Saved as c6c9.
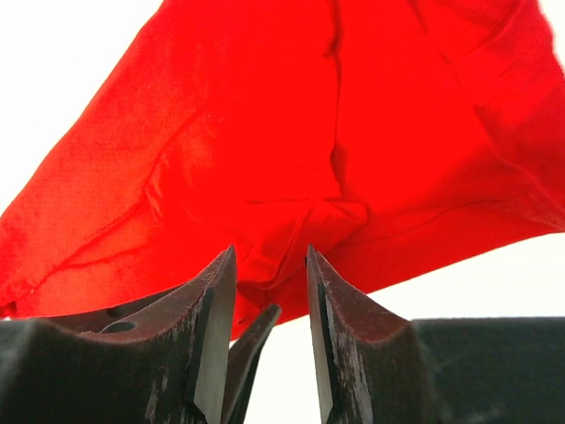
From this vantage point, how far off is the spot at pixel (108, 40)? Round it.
30 centimeters
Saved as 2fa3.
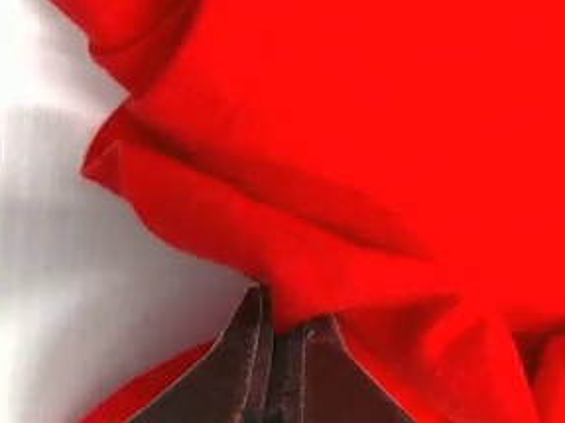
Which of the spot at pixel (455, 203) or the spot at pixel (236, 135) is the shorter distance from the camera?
the spot at pixel (236, 135)
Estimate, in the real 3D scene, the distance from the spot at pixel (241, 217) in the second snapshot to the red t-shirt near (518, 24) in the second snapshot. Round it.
7 centimeters
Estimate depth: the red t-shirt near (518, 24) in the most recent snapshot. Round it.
16 centimeters
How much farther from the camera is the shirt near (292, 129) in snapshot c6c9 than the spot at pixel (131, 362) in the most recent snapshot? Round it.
8 centimeters
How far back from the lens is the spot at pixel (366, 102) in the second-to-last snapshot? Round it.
22 centimeters
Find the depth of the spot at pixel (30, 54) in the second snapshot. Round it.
14 centimeters
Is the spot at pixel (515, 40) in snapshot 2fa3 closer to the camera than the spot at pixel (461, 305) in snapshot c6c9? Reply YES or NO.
YES
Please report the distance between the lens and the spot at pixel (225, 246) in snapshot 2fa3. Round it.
14 centimeters
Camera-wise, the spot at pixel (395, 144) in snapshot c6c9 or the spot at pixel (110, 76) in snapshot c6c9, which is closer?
the spot at pixel (395, 144) in snapshot c6c9
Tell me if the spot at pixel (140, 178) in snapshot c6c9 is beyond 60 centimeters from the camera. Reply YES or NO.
NO
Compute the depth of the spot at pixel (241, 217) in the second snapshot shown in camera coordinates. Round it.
14 centimeters
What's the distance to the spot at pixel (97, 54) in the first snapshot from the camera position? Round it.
31 centimeters
